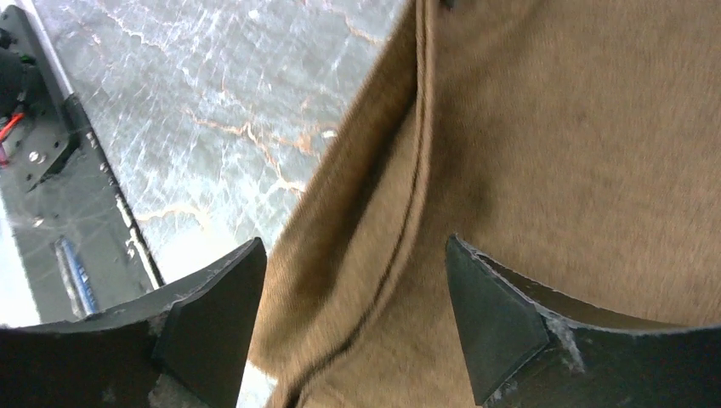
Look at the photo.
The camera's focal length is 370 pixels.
Operator: How much more remote from the camera is the spot at (132, 43) than the napkin at (553, 127) in cm?
Robot: approx. 14 cm
Operator: What is the true 3D distance from the napkin at (553, 127) to the spot at (56, 305) in cm?
Robot: approx. 36 cm
Operator: Verify: the spot at (57, 169) has smaller depth from the camera than the spot at (247, 167). (yes/no)
Robot: no
Operator: Report the depth value at the spot at (56, 305). Measure in cm.
Robot: approx. 28 cm
Operator: need distance the spot at (490, 111) to the spot at (202, 85)
Measure in cm.
Robot: approx. 20 cm
Operator: Quick one: depth of the spot at (504, 87) in cm?
Robot: approx. 17 cm
Operator: How far away does the spot at (202, 85) sit from the point where this was shot in cm?
Robot: approx. 26 cm
